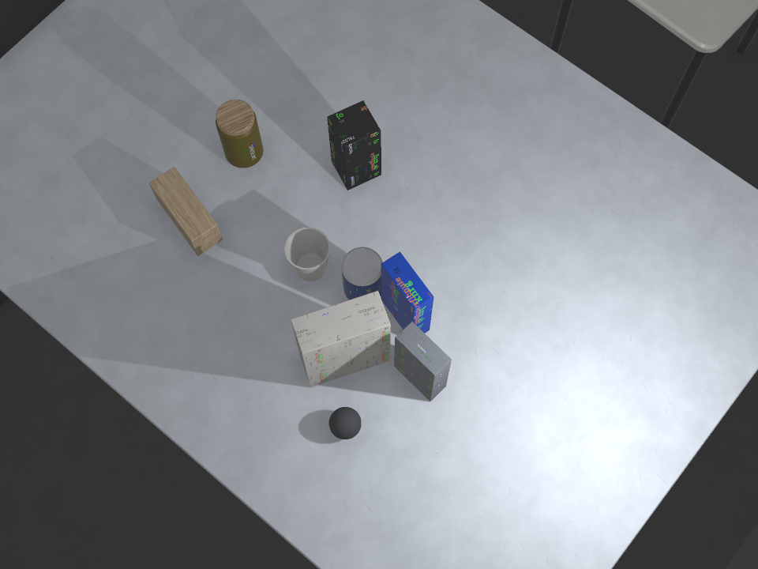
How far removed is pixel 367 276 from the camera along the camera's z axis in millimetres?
1845

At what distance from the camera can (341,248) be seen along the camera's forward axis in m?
1.98

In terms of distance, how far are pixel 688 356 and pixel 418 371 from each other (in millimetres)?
508

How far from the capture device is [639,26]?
303.3 cm

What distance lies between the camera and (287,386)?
188.9 cm

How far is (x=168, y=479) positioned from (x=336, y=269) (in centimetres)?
90.5

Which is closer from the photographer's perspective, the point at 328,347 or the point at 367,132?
the point at 328,347

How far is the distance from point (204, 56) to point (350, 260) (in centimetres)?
58.5

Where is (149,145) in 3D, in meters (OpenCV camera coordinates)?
(-0.448, -0.272, 2.061)

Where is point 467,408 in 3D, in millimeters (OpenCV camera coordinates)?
(156, 220, 1873)

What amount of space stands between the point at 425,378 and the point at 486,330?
0.667 feet

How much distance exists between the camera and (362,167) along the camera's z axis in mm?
1964

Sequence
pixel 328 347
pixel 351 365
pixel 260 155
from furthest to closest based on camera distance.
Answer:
pixel 260 155, pixel 351 365, pixel 328 347

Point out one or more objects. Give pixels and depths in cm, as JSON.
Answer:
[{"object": "box", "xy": [343, 338], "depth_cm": 170.3}, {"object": "cup", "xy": [308, 253], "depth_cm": 197.3}]

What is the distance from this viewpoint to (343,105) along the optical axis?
6.859 feet

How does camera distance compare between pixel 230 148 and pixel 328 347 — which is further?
pixel 230 148

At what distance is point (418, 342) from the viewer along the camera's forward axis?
1.74 m

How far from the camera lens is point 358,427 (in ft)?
5.98
